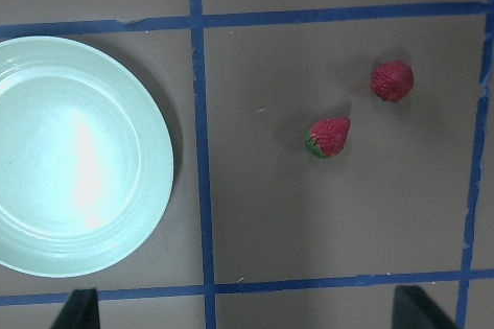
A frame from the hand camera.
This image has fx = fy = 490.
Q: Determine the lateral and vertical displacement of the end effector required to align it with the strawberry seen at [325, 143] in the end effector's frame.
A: 3.0 in to the right; 0.7 in up
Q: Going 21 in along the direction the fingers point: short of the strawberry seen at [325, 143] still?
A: no
